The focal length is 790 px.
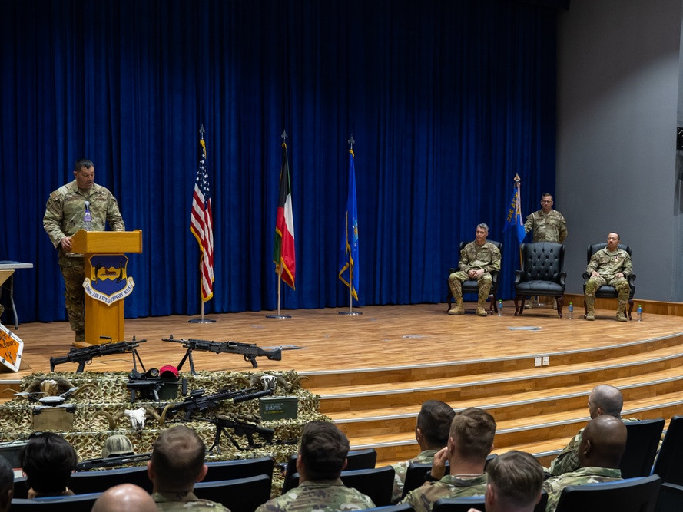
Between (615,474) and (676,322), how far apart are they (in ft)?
26.4

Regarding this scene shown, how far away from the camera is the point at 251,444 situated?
4.72m

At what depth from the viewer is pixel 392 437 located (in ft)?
18.2

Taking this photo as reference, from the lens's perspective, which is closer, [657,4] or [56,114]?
[56,114]

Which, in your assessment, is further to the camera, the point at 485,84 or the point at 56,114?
the point at 485,84

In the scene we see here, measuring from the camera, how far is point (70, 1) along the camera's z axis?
8.91 meters

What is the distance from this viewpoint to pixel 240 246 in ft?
33.9

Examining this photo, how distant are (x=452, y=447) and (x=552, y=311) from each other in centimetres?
907

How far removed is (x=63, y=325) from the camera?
28.0 ft

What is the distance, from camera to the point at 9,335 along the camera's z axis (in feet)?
18.7

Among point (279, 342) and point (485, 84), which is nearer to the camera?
point (279, 342)

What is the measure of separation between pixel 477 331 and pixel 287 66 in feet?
14.7

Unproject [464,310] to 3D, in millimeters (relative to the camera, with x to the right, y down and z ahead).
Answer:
(1731, 768, 11076)

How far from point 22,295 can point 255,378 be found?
447 cm

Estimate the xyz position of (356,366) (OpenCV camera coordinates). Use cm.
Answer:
(12, 87, 620)

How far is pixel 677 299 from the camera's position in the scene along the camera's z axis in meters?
11.4

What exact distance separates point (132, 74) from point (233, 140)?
1513 mm

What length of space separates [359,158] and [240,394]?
676 cm

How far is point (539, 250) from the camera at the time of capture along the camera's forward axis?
35.7 feet

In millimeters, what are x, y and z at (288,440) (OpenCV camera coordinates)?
(-341, 1185, 5045)

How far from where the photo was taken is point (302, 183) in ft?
35.5

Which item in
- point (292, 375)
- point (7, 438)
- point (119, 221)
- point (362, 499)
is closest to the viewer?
point (362, 499)

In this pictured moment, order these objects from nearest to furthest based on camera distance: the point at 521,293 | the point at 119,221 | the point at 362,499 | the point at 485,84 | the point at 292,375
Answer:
the point at 362,499
the point at 292,375
the point at 119,221
the point at 521,293
the point at 485,84
